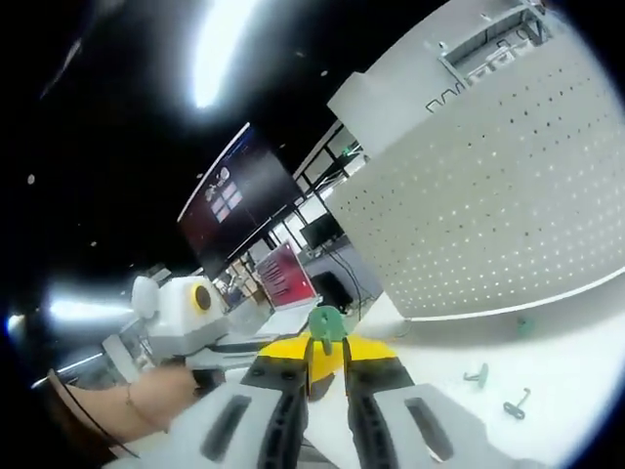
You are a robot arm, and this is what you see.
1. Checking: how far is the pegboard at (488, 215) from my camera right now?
Approximately 23.4 cm.
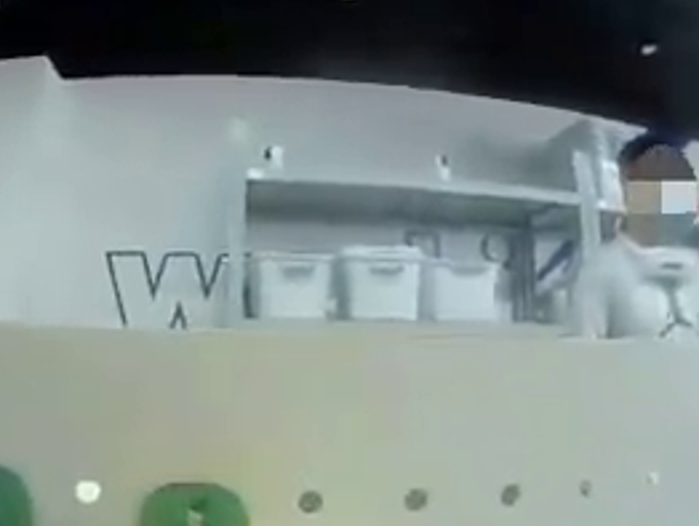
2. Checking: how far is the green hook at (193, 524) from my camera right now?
Approximately 11.7 cm.
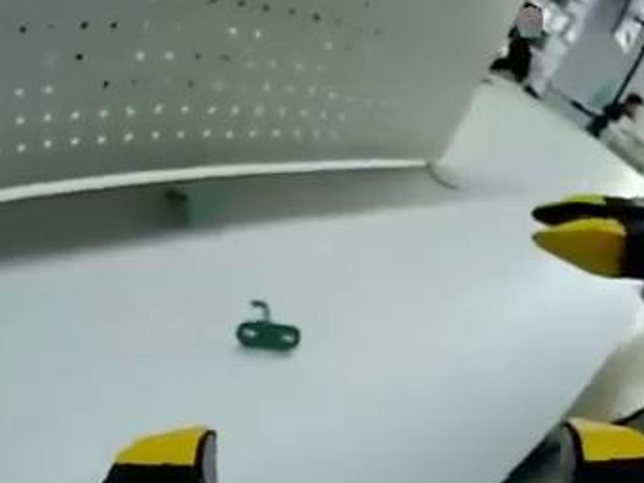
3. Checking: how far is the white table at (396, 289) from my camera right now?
Approximately 36.1 cm.
